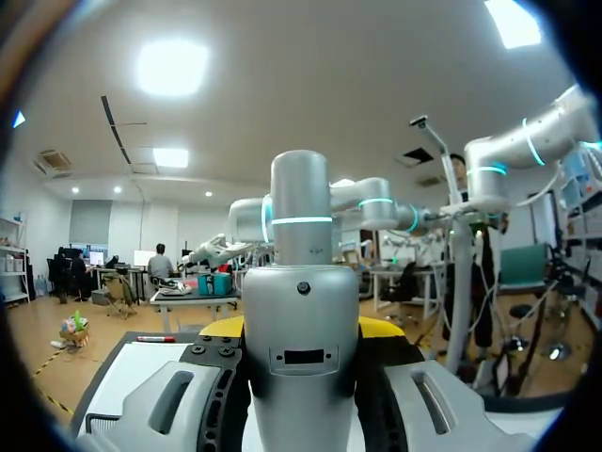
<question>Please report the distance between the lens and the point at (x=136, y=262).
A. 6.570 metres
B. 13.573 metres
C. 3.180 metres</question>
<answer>C. 3.180 metres</answer>
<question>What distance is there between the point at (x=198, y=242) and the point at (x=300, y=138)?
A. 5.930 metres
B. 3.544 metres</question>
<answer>B. 3.544 metres</answer>
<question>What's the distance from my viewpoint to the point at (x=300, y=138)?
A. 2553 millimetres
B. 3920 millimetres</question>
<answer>A. 2553 millimetres</answer>
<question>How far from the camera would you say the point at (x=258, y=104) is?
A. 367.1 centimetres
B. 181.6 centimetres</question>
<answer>B. 181.6 centimetres</answer>
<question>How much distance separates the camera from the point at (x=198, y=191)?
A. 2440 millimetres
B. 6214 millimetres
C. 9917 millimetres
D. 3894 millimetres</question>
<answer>D. 3894 millimetres</answer>
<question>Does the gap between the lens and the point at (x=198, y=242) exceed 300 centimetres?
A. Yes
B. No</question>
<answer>A. Yes</answer>
